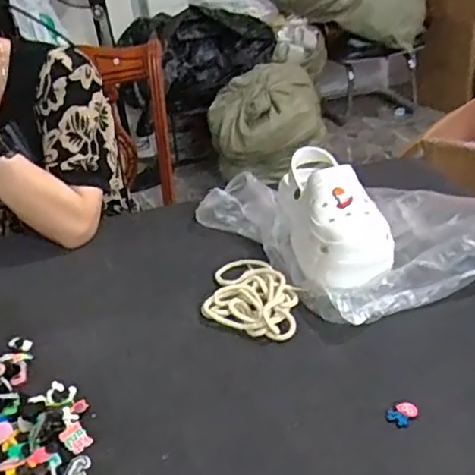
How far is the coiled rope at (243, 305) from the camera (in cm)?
71.2
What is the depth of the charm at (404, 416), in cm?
53.1
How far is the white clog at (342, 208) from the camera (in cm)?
74.8
